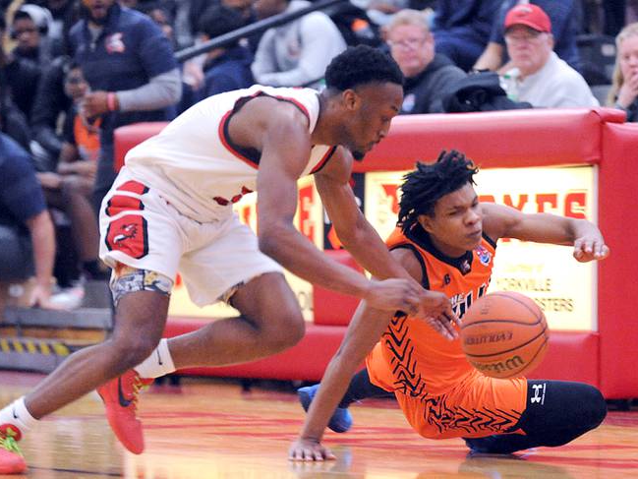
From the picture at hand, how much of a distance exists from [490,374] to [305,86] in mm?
8501

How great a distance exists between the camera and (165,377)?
47.8 ft

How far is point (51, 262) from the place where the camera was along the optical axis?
16.5 m

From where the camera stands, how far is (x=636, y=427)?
10589 mm

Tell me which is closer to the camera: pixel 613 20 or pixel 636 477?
pixel 636 477

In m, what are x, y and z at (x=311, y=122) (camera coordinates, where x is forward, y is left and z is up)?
(7.86, 0.03, 0.42)

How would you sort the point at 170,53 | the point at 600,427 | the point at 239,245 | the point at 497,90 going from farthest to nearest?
the point at 170,53 → the point at 497,90 → the point at 600,427 → the point at 239,245

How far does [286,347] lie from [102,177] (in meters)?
6.54

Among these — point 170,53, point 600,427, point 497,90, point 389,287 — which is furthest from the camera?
point 170,53

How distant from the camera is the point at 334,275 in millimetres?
7322

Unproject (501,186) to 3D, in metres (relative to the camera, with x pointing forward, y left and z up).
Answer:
(11.99, -1.00, 0.29)

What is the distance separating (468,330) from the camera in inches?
311

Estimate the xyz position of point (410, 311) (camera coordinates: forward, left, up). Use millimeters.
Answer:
(7213, -301, -236)

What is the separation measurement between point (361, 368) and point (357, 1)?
883 centimetres

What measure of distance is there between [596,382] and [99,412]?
2646 millimetres

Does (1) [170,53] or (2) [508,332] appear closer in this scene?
(2) [508,332]

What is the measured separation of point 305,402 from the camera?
9.40 m

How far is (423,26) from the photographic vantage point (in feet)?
46.1

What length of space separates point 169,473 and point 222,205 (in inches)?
44.4

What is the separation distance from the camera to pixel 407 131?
40.9 ft

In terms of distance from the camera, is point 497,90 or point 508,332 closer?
point 508,332

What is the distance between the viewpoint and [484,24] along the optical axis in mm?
15778

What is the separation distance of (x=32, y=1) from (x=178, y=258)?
1571 cm
